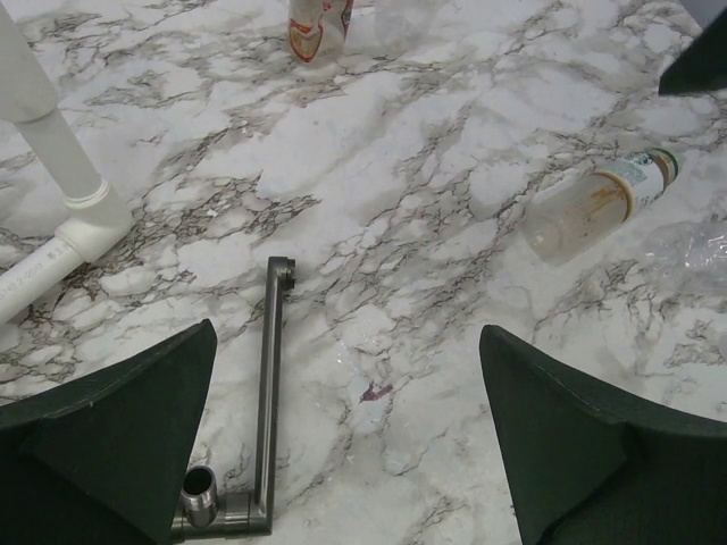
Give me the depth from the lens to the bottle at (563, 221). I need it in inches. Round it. 15
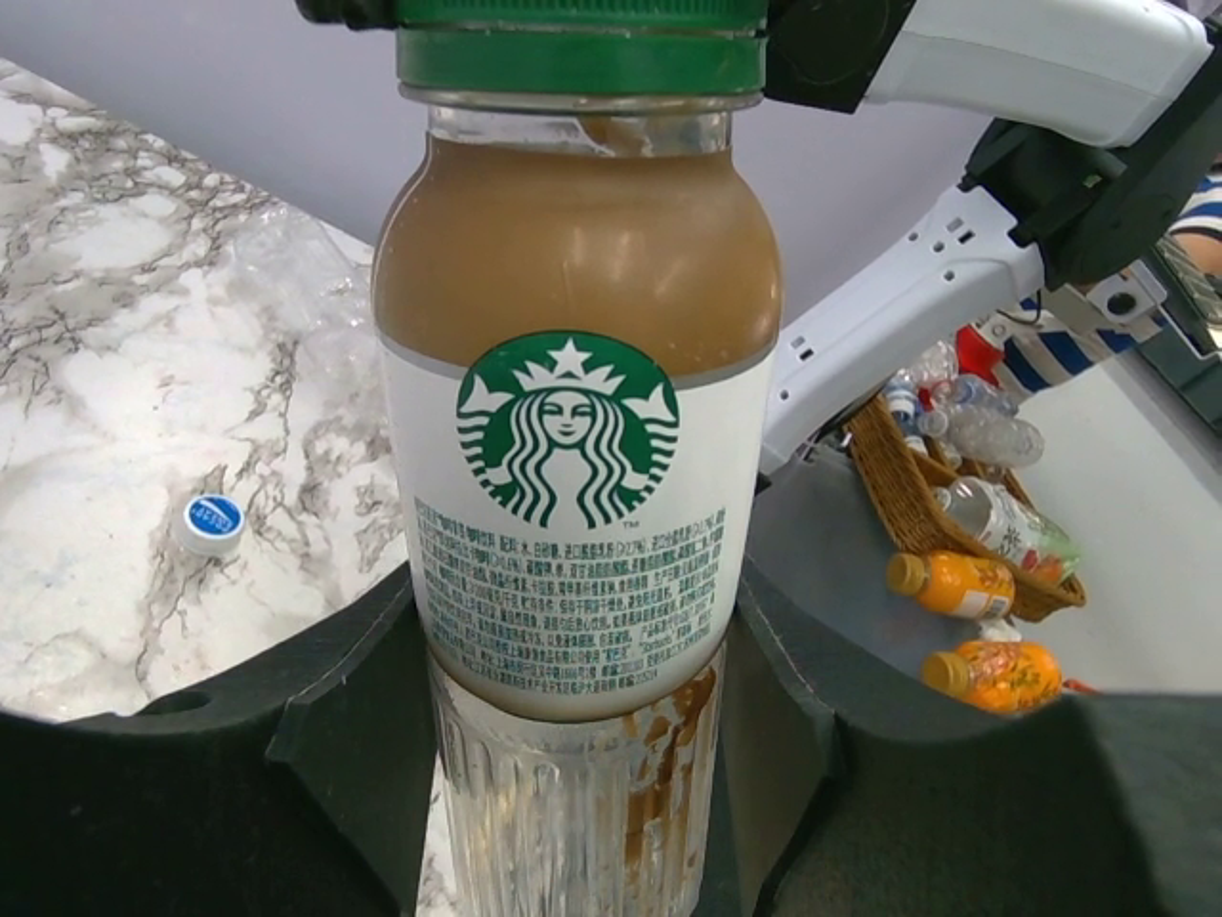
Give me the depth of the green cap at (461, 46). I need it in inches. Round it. 3
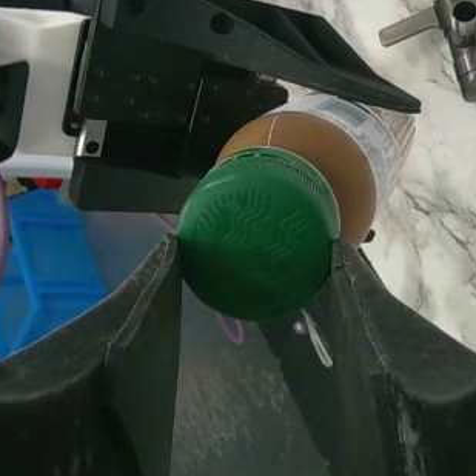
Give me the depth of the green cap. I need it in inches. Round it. 5
